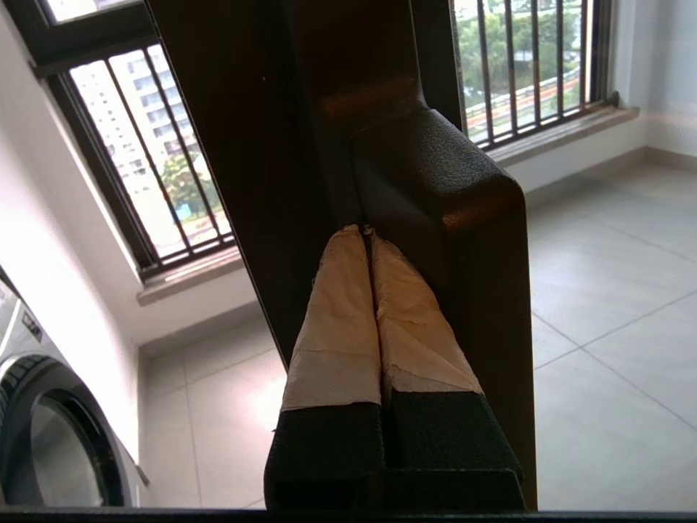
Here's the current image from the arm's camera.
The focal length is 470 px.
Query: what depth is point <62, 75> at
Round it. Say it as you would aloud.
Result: One hundred forty-seven centimetres
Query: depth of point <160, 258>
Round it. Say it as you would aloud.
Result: One hundred eighty-eight centimetres
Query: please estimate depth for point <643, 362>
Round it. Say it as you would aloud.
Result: One hundred thirty-six centimetres
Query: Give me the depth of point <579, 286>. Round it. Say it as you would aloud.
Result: One hundred sixty-nine centimetres
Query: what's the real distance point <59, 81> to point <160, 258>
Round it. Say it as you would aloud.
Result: Seventy-three centimetres
